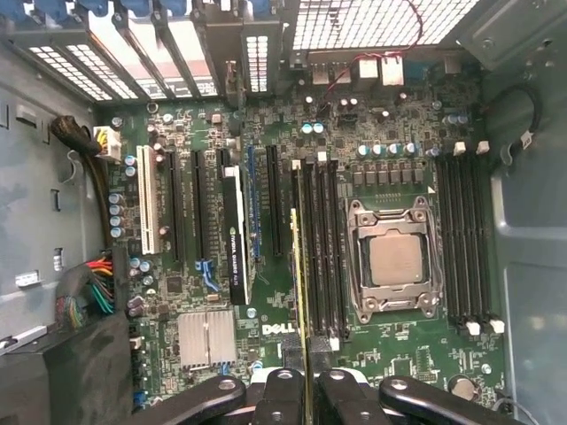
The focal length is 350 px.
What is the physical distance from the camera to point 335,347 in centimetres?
27.4

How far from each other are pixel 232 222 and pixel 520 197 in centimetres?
22.7

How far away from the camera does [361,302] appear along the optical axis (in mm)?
291

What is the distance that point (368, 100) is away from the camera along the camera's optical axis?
298mm

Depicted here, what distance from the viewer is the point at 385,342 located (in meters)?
0.29

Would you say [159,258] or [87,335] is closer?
[87,335]

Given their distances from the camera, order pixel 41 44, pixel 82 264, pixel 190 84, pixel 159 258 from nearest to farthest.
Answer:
pixel 41 44 → pixel 82 264 → pixel 190 84 → pixel 159 258

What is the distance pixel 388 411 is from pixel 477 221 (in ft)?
0.80

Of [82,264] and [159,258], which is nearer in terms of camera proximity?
[82,264]

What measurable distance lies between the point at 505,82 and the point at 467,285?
167 millimetres

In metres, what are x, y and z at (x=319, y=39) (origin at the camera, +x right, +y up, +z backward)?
(0.026, 0.126, -0.246)

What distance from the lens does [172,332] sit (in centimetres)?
28.6

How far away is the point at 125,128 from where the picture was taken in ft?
0.95

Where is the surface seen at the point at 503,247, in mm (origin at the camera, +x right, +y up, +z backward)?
(186, -25, -292)

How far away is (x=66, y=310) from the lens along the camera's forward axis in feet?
0.70

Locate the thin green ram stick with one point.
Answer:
[299, 283]

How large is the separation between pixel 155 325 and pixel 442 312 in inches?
9.45

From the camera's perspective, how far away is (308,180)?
0.29 m
